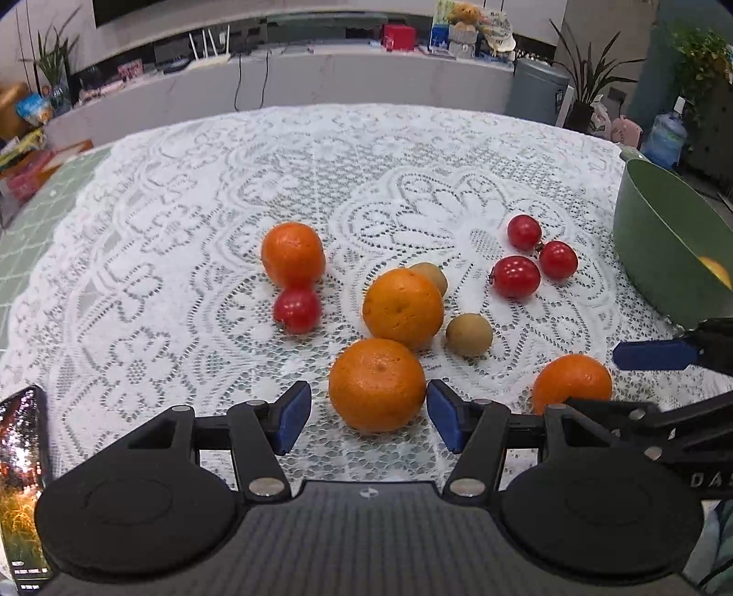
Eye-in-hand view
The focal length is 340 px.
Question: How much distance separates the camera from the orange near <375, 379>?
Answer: That's 5.9in.

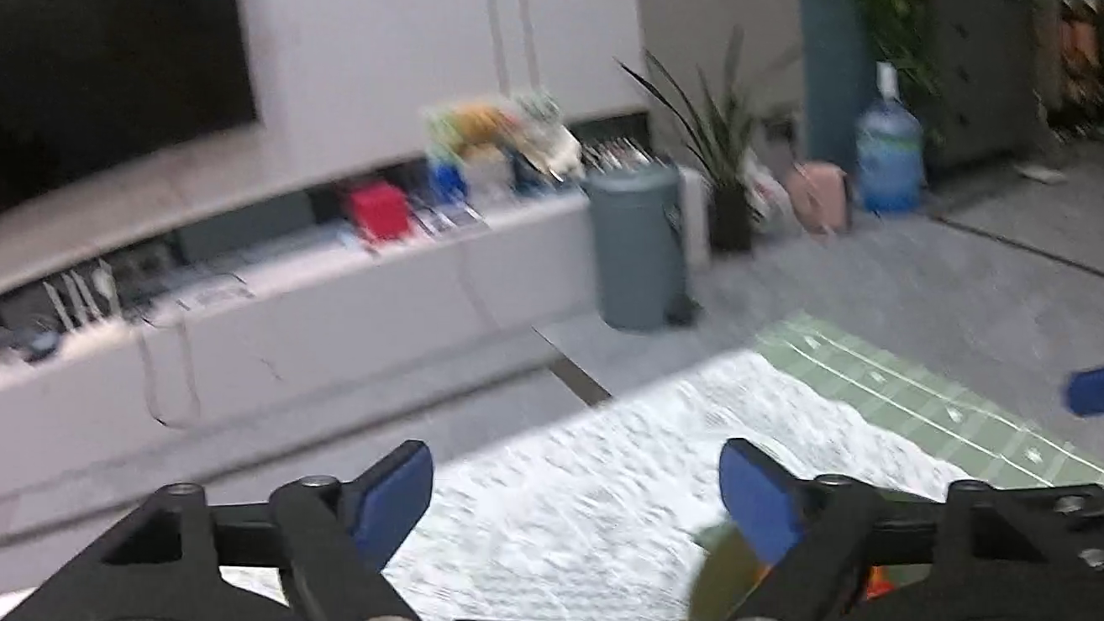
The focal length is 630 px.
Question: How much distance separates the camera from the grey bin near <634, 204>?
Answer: That's 59.5in.

